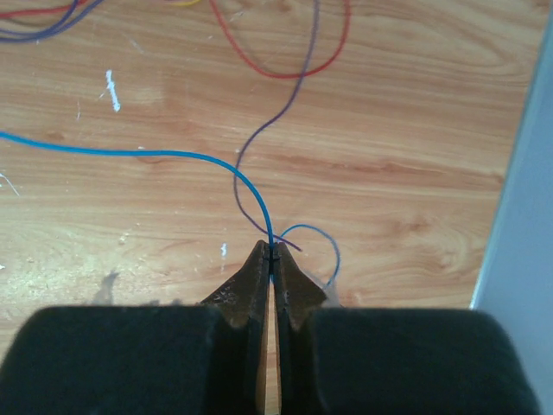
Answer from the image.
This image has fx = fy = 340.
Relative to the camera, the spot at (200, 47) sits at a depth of 0.23 m.
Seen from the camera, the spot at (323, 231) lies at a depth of 0.30 m.
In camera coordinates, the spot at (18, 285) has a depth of 0.24 m.
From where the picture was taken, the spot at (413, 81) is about 0.29 m away.
